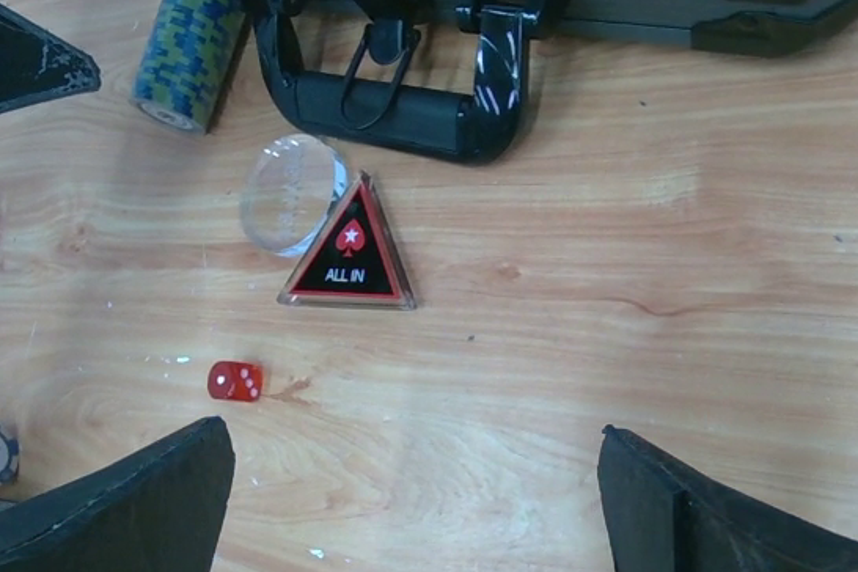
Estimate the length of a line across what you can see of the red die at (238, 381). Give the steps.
True size ≈ 2.4 cm
Edge pixels: (207, 379), (261, 383)
Size in the image = sqrt((261 - 207)^2 + (383 - 379)^2) = 54 px
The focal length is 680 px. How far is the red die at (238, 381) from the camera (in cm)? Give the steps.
Depth = focal length * true size / size in the image = 680 * 2.4 / 54 = 30.2 cm
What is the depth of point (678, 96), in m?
0.24
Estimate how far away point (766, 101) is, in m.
0.23
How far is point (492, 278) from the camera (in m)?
0.27
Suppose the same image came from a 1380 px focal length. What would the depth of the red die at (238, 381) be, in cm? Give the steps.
Depth = focal length * true size / size in the image = 1380 * 2.4 / 54 = 61.3 cm
